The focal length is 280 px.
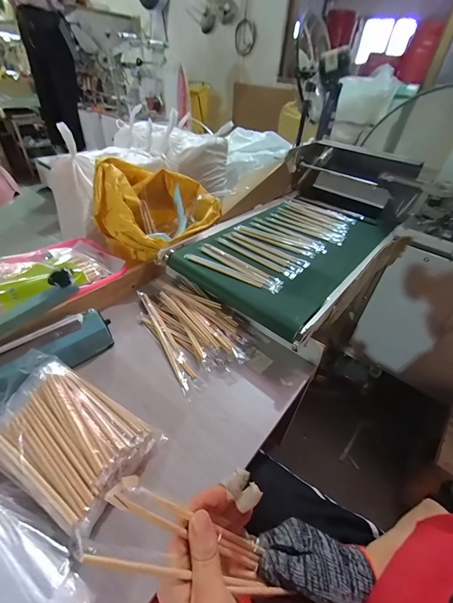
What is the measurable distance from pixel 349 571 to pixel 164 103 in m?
2.604

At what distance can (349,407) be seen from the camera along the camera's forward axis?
3.352 feet

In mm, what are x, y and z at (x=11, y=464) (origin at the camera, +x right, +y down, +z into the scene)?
(-304, 232, 390)

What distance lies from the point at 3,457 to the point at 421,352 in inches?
43.68

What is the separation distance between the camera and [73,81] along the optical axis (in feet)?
6.803

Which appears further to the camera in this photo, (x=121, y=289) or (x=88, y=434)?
(x=121, y=289)

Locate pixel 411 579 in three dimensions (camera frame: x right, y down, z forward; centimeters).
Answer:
(14.8, 22.2, 22.0)

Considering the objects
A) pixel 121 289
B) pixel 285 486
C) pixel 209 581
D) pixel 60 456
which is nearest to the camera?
pixel 209 581

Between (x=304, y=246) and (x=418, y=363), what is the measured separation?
599mm

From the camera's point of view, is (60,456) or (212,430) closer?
(60,456)

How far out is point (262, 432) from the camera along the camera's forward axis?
1.601 ft

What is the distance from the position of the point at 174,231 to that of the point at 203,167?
410 millimetres

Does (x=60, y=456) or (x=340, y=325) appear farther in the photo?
(x=340, y=325)

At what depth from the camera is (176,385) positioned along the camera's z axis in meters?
0.548

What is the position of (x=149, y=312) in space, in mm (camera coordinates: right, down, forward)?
(-188, 28, 677)

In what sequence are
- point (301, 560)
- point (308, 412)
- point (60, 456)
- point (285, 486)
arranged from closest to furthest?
point (301, 560)
point (60, 456)
point (285, 486)
point (308, 412)

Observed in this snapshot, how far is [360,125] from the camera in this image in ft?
6.652

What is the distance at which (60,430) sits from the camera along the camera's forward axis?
1.341 feet

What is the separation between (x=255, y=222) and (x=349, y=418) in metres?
0.772

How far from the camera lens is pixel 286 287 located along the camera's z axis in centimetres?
62.6

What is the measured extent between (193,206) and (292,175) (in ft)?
1.297

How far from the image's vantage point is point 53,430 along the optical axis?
41.1cm

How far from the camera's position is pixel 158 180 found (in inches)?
35.86
